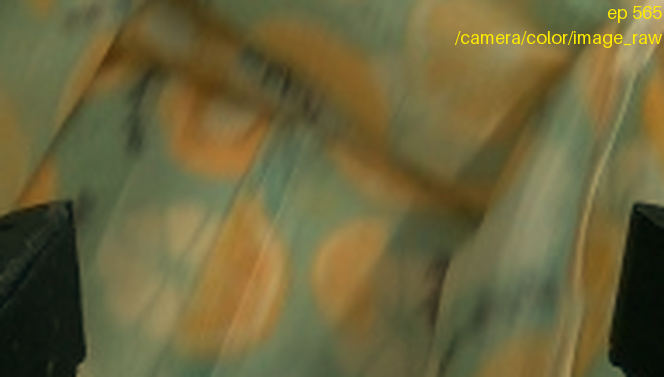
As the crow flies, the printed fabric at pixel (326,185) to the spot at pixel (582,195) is 7.8 centimeters.
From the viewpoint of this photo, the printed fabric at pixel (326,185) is 22.0 centimeters away.
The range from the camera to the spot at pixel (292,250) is 21.1 centimeters.
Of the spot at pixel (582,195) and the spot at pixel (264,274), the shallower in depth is the spot at pixel (582,195).
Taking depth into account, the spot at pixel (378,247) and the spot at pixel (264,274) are 3.3 centimeters apart.
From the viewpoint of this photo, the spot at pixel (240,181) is 22.0 centimeters away.
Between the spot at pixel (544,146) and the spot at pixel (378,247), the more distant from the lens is the spot at pixel (378,247).
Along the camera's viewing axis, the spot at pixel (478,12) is 19.4 centimeters out.
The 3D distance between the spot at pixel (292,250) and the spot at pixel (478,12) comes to 8.1 centimeters.
